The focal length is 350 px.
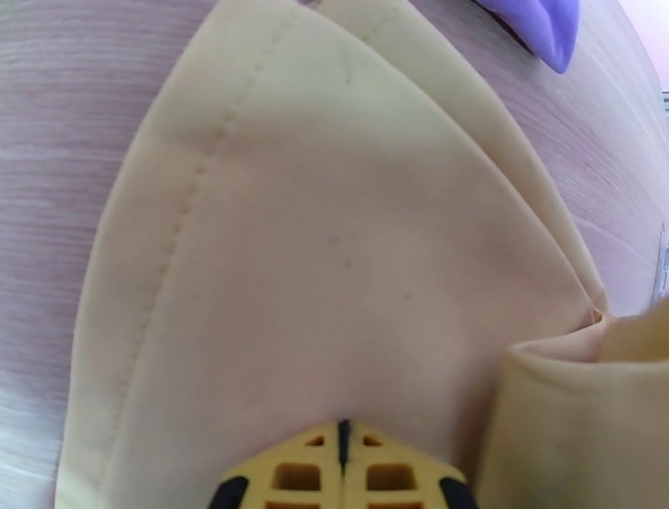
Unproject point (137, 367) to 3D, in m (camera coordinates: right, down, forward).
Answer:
(-0.045, 0.024, 0.066)

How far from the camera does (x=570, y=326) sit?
139 millimetres

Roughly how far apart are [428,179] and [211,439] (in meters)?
0.09

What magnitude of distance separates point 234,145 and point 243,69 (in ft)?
0.06

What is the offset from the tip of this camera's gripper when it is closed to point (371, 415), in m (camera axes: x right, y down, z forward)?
(0.007, -0.005, 0.003)

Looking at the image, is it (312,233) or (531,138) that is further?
(531,138)

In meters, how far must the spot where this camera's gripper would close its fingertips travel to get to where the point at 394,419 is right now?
0.01

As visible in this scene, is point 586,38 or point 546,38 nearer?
point 546,38

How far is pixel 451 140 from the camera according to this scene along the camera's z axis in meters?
0.09

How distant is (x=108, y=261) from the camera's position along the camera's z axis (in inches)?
2.45

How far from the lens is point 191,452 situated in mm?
73

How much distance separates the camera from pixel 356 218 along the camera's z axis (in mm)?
83

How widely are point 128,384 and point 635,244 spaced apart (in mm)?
329

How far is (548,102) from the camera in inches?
4.88

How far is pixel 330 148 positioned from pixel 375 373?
0.06m

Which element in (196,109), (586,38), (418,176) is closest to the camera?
(196,109)

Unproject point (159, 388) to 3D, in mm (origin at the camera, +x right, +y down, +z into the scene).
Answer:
(-41, 29, 68)

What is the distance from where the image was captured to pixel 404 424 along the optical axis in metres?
0.10

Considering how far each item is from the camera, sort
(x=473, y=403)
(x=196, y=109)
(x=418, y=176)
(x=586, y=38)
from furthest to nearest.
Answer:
(x=586, y=38)
(x=473, y=403)
(x=418, y=176)
(x=196, y=109)

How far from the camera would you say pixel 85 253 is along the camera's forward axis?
0.06 meters

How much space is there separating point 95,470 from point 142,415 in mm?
28

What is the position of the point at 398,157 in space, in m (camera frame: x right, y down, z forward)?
(0.015, -0.026, 0.085)

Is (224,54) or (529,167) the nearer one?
(224,54)

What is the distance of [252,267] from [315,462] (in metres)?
0.05

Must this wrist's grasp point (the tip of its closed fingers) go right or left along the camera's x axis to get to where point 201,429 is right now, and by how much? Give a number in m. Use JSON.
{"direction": "left", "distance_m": 0.036}

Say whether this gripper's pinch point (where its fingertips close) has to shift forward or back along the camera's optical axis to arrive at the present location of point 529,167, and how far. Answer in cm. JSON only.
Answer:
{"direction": "forward", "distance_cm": 2.2}

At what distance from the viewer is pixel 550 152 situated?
12.6 cm
